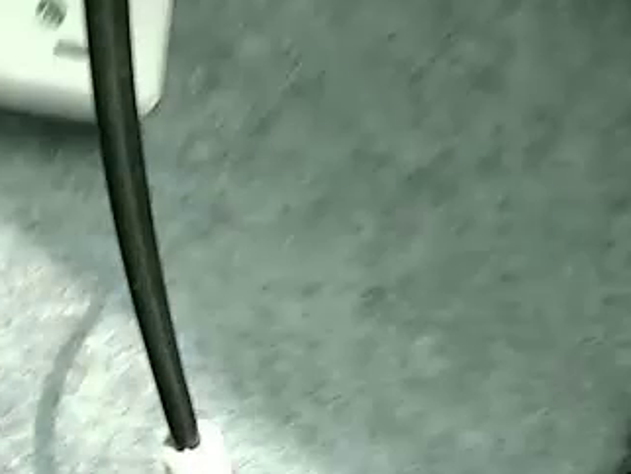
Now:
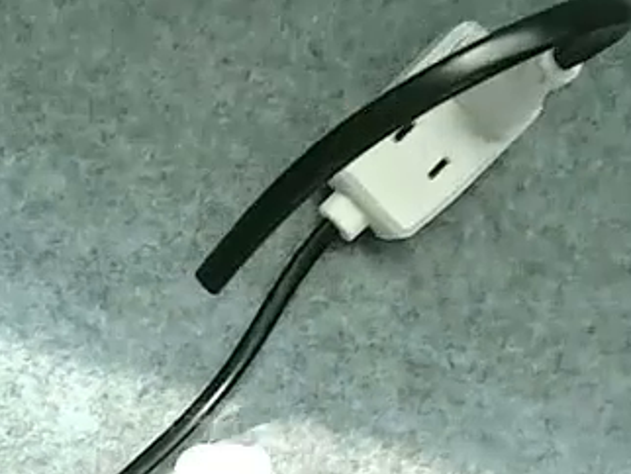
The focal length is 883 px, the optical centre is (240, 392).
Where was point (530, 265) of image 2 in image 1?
out of view
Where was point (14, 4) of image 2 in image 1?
[439, 203]
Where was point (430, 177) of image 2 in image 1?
out of view
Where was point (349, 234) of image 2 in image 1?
out of view
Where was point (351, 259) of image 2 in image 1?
out of view
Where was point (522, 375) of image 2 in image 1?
out of view
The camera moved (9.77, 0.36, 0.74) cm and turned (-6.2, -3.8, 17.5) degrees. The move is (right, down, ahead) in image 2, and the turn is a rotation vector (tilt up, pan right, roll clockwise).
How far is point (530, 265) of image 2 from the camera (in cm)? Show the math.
Match in image 1: out of view, so can't triangulate
Depth by eye ≈ 23.7 cm
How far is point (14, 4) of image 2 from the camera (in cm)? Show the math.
Match in image 1: (439, 203)
Lens distortion: small
Corrected for the turn = (439, 203) rotated by (6.2, 3.8, -17.5) degrees = (424, 34)
Parallax in x = 424 − 14 = 410 px
Pixels from centre = 424 − 240 = 184 px
Depth = (focal length × move right − pixels from centre × move ahead) / parallax = (883 × 9.77 − 184 × 0.74) / 410 = (8626.91 − 136.16) / 410 = 8490.75 / 410 = 20.7 cm
